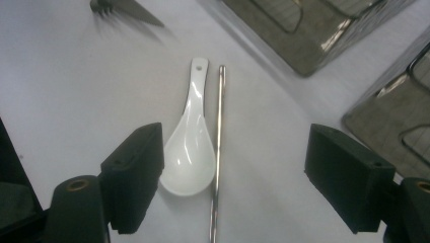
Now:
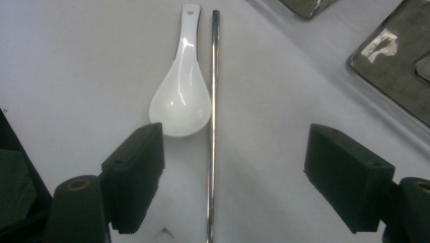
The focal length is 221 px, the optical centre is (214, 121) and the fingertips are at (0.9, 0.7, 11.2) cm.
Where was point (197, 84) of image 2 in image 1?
[203, 142]
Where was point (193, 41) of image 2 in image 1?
[200, 97]
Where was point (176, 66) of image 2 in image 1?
[185, 122]
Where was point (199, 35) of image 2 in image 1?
[206, 91]
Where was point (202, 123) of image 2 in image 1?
[207, 181]
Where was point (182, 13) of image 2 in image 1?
[191, 67]
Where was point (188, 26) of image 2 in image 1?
[196, 82]
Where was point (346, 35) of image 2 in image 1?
[341, 93]
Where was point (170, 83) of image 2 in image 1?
[178, 138]
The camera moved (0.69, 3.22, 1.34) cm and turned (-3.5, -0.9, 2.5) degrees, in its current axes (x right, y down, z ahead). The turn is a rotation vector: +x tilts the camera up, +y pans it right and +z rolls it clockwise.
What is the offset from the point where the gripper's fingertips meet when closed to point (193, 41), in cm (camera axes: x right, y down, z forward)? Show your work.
Same point in image 1: (200, 97)
Lens distortion: small
Corrected for the turn = (200, 97) rotated by (3.5, 0.9, -2.5) degrees = (202, 84)
Disparity in y = 84 - 41 = 43 px
Pixels from centre = 84 - 121 = -37 px
Depth = (focal length × move down - pixels from centre × move ahead) / disparity = (221 × 3.22 - (-37) × 1.34) / 43 = (711.62 - (-49.58)) / 43 = 761.2 / 43 = 17.7 cm
Right of the camera = (x - centre x) × depth / focal length = (193 - 214) × 17.7 / 221 = -1.7 cm
Down from the camera = (y - centre y) × depth / focal length = (41 - 121) × 17.7 / 221 = -6.4 cm
From the fingertips = (right, down, depth) - fingertips = (-1.7, -6.4, 17.7) - (0.9, 0.7, 11.2) = (-2.6, -7.1, 6.5) cm
Between the fingers? no
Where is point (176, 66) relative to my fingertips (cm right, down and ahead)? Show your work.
Same point in image 1: (185, 122)
Lens distortion: small
Corrected for the turn = (185, 122) rotated by (3.5, 0.9, -2.5) degrees = (188, 110)
Disparity in y = 110 - 66 = 44 px
Pixels from centre = 110 - 121 = -11 px
Depth = (focal length × move down - pixels from centre × move ahead) / disparity = (221 × 3.22 - (-11) × 1.34) / 44 = (711.62 - (-14.74)) / 44 = 726.36 / 44 = 16.5 cm
Right of the camera = (x - centre x) × depth / focal length = (176 - 214) × 16.5 / 221 = -2.8 cm
Down from the camera = (y - centre y) × depth / focal length = (66 - 121) × 16.5 / 221 = -4.1 cm
From the fingertips = (right, down, depth) - fingertips = (-2.8, -4.1, 16.5) - (0.9, 0.7, 11.2) = (-3.7, -4.8, 5.3) cm
Between the fingers? no
